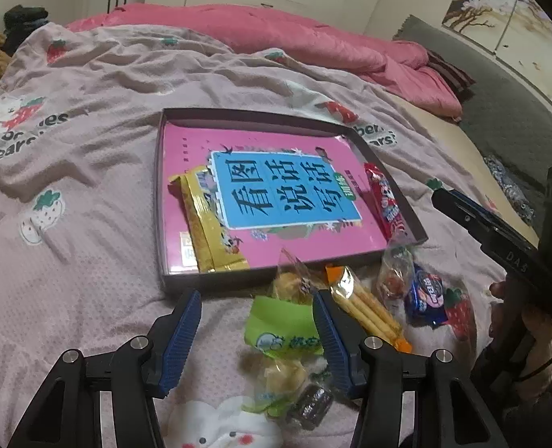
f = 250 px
Seen from the camera, the spot at pixel (292, 238) lies at a depth of 243mm.
Between the spot at pixel (214, 290) and the spot at pixel (141, 72), the one lying at greater depth is the spot at pixel (141, 72).
The camera is separated from the spot at pixel (360, 60) by 769mm.
